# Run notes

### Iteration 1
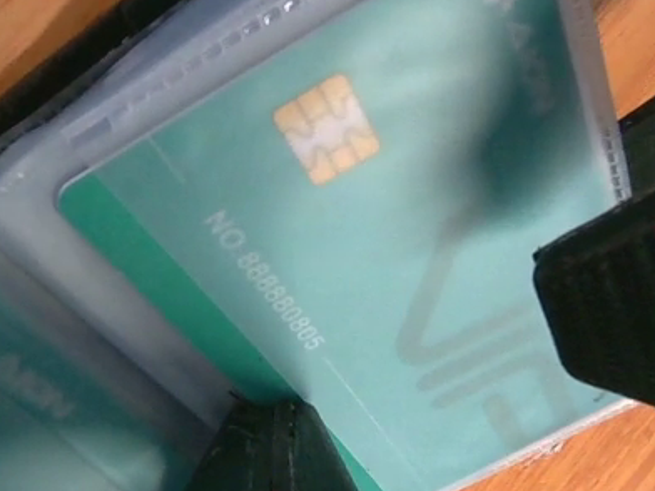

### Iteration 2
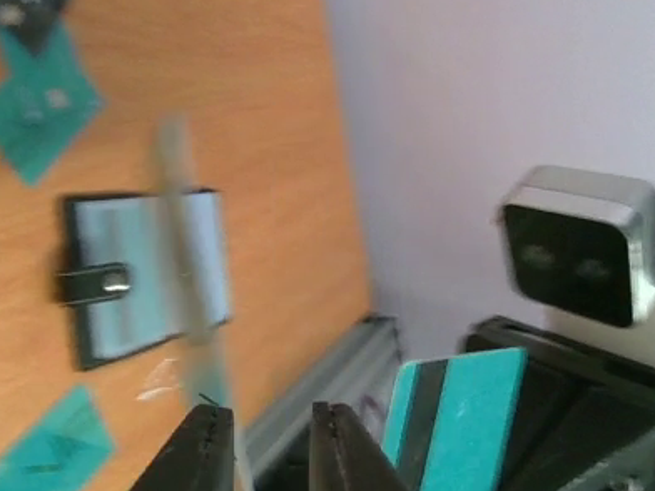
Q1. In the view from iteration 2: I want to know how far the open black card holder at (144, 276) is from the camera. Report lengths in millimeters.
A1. 421 mm

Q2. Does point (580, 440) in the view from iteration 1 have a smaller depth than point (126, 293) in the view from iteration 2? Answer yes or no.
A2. yes

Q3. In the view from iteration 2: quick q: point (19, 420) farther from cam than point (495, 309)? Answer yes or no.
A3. no

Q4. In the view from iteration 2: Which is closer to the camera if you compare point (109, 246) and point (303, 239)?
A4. point (109, 246)

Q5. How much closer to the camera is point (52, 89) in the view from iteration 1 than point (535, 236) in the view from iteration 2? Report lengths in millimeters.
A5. 142 mm

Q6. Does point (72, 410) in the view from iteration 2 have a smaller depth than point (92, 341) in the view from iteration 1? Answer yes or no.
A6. no

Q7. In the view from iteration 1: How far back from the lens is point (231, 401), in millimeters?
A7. 87 mm

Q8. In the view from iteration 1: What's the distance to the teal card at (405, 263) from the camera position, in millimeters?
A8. 82 mm

